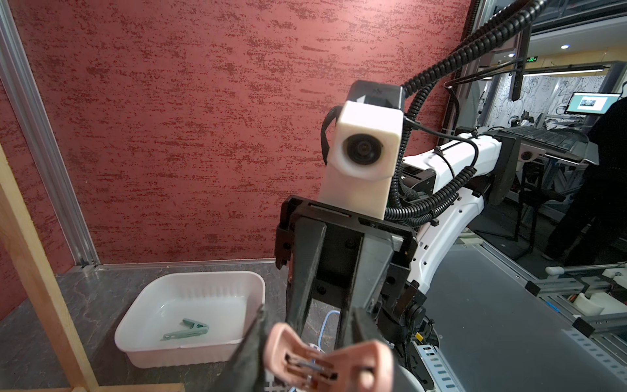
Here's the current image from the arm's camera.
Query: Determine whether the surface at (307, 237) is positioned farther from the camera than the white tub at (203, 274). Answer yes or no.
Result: no
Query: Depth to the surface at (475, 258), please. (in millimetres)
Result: 735 mm
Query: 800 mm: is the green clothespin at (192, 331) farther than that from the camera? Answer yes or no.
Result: no
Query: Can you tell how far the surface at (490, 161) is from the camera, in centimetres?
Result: 36.9 cm
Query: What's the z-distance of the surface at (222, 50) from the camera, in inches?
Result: 19.7 in
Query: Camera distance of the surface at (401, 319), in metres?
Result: 0.385 m
